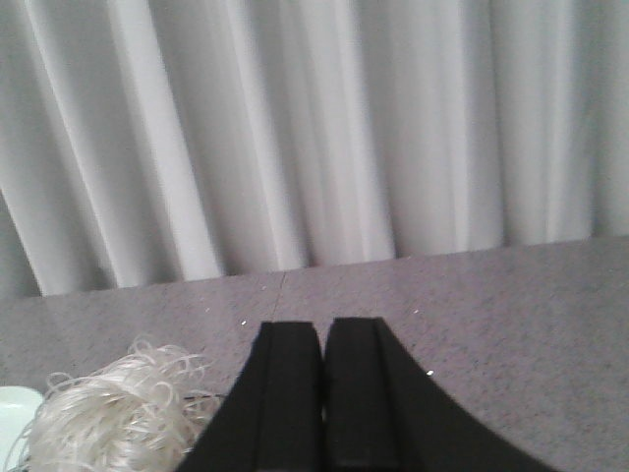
depth reading for pixel <198, 41>: 0.651 metres
lens-to-pixel <101, 394> distance: 0.340 metres
depth to pixel <558, 159>: 0.655 metres
pixel <107, 363> z distance from camera: 0.581 metres
3D dist pixel <73, 312> to pixel <101, 394>: 0.431 metres
pixel <73, 312> observed depth: 0.719 metres
pixel <444, 16> z-depth: 0.596 metres
